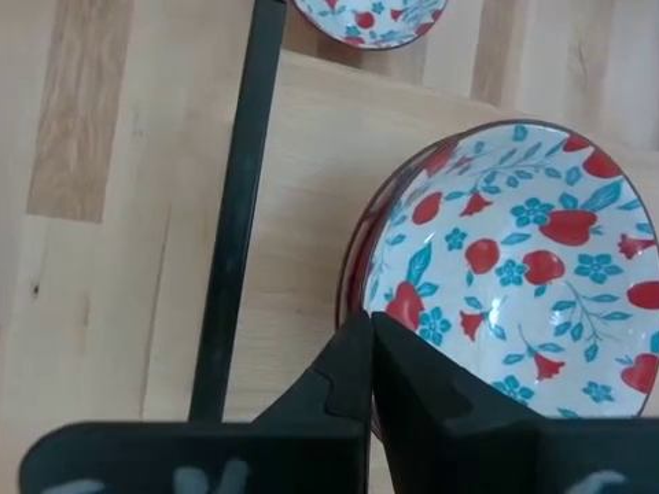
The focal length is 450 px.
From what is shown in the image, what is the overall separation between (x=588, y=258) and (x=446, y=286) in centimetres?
5.6

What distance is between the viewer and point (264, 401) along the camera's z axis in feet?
0.621

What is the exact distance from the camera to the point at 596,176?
0.163 m

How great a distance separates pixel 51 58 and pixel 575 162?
12.49 inches

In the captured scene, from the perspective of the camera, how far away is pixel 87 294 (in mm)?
299

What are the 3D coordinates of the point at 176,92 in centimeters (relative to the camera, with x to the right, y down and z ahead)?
(-10.8, -10.9, 31.1)

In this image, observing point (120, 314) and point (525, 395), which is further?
point (120, 314)

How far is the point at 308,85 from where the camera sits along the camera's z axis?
0.191m

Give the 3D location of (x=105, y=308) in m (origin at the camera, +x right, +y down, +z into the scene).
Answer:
(-0.154, 0.042, 0.302)

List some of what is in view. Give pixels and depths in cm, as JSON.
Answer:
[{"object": "stacked floral bowls", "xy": [511, 261], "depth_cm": 18.0}]

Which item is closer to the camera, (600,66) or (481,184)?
(481,184)

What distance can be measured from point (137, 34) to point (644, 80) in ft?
1.454

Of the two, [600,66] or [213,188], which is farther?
[600,66]

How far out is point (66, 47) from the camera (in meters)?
0.293

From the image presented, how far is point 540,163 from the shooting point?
16.3 centimetres

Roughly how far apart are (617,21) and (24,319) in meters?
0.545

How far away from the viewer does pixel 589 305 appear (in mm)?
173

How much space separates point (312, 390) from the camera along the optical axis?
66 millimetres
